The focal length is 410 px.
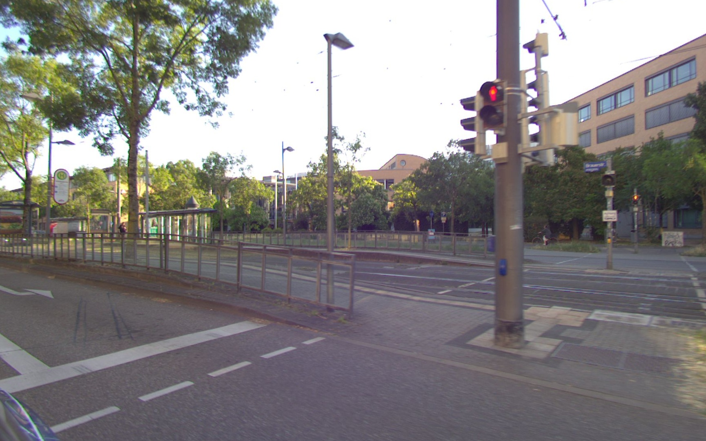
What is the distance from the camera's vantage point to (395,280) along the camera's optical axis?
10.9m

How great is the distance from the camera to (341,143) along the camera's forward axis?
20266 mm

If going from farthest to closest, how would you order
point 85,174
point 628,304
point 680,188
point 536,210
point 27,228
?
1. point 85,174
2. point 536,210
3. point 680,188
4. point 27,228
5. point 628,304

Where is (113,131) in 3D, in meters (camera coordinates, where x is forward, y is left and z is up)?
(14.72, 8.64, 3.12)

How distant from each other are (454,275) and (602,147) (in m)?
48.9

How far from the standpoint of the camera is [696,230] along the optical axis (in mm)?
38406

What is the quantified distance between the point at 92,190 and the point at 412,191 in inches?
1383

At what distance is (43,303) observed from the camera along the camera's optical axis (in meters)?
8.43

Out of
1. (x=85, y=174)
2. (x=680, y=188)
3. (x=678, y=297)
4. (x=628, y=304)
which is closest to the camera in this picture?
(x=628, y=304)

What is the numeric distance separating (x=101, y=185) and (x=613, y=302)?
49.4 metres

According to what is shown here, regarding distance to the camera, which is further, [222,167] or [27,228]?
[222,167]

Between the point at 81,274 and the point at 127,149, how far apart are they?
4651mm

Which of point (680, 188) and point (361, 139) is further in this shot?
point (680, 188)

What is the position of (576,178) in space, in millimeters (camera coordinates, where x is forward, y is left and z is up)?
(33218, -18259, 3290)

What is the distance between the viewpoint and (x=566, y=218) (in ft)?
108

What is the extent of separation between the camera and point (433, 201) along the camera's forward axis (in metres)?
30.9

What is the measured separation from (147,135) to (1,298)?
20.3 feet

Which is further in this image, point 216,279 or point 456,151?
point 456,151

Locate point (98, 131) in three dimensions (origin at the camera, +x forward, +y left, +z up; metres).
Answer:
(14.44, 9.02, 3.06)

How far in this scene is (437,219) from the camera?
45300 mm

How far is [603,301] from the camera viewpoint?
754 cm

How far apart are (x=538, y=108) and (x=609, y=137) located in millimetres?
54218

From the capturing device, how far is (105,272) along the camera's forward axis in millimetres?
11344
